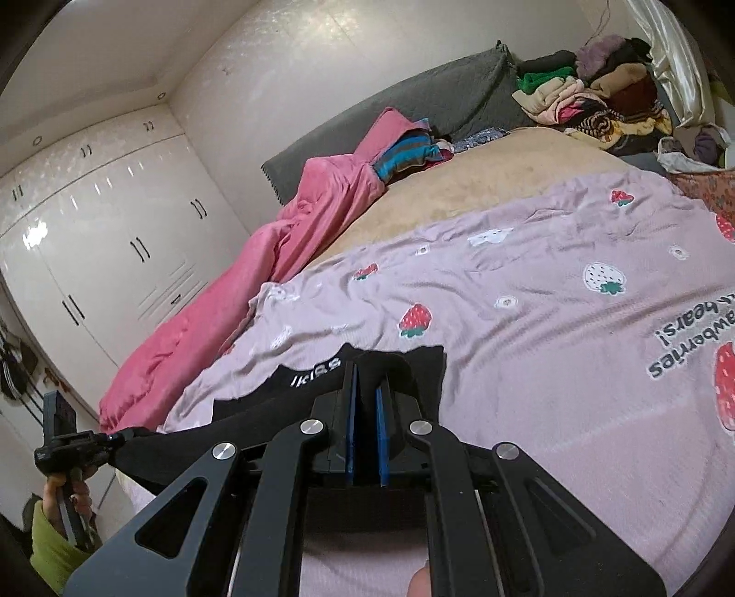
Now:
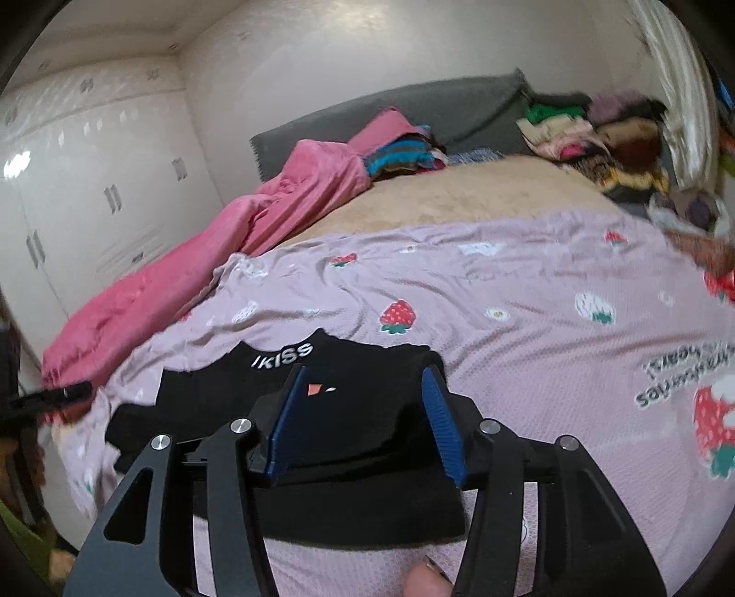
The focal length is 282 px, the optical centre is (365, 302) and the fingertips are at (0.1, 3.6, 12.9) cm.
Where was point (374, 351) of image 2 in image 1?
[394, 357]
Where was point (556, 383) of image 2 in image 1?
[564, 365]
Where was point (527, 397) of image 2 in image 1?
[535, 383]
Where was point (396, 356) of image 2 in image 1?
[413, 359]
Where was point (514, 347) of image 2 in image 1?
[522, 333]
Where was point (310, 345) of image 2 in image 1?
[339, 360]
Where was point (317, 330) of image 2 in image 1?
[343, 345]
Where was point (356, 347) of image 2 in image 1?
[379, 356]
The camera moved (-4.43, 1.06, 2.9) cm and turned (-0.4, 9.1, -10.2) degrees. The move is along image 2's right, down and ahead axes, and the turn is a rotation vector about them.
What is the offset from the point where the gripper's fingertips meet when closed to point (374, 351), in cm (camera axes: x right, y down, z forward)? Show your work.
Same point in image 1: (394, 357)
Lens distortion: small
Without the rotation = (394, 357) rotated by (0.4, -9.1, 10.2) degrees = (339, 355)
Parallax in x = 339 - 374 = -35 px
Pixels from centre = 339 - 365 = -26 px
Depth = (focal length * move right - pixels from centre * move ahead) / parallax = (282 * (-4.43) - (-26) * 2.9) / (-35) = (-1249.26 - (-75.4)) / (-35) = -1173.86 / (-35) = 33.5 cm
Right of the camera = (x - centre x) * depth / focal length = (374 - 365) * 33.5 / 282 = 1.1 cm
Down from the camera = (y - centre y) * depth / focal length = (351 - 302) * 33.5 / 282 = 5.8 cm
Offset = (right, down, depth) - fingertips = (1.1, 5.8, 33.5) - (0.1, 3.6, 12.9) = (1.0, 2.2, 20.6) cm
Would closing now pinch that exact spot? no
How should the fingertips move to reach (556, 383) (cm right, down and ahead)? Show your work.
Same point in image 1: (564, 365)
Lens distortion: too large to triangulate
Depth by eye ≈ 22.7 cm
Right of the camera ≈ 19.2 cm
Down from the camera ≈ 8.2 cm
Offset = (right, down, depth) - fingertips = (19.2, 8.2, 22.7) - (0.1, 3.6, 12.9) = (19.1, 4.6, 9.8) cm
Would closing now pinch that exact spot? no
